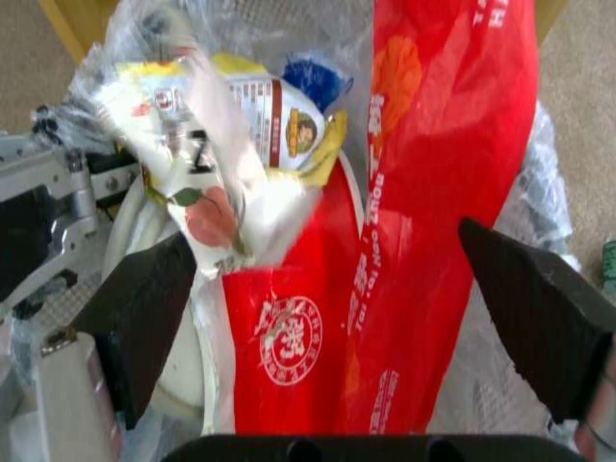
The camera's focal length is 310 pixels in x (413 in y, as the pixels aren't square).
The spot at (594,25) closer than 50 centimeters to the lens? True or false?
false

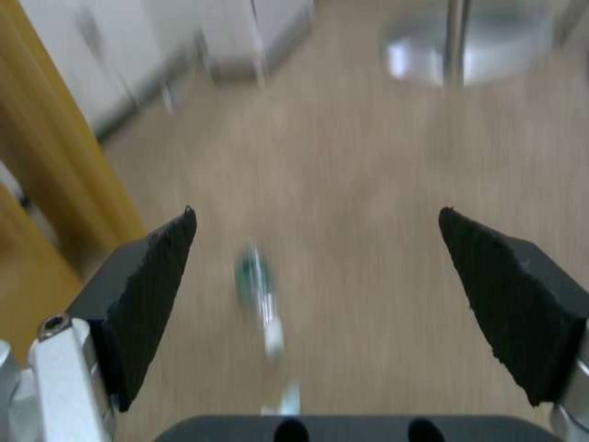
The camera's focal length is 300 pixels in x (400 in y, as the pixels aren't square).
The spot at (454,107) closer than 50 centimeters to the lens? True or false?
false

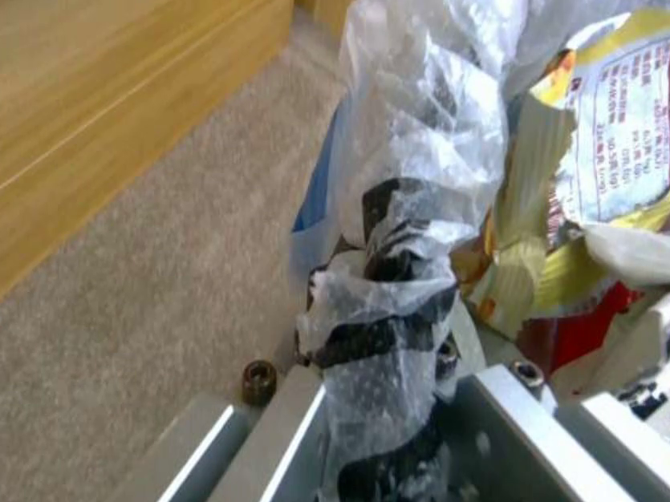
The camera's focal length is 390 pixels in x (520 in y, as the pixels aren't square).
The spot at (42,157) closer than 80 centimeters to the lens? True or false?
true

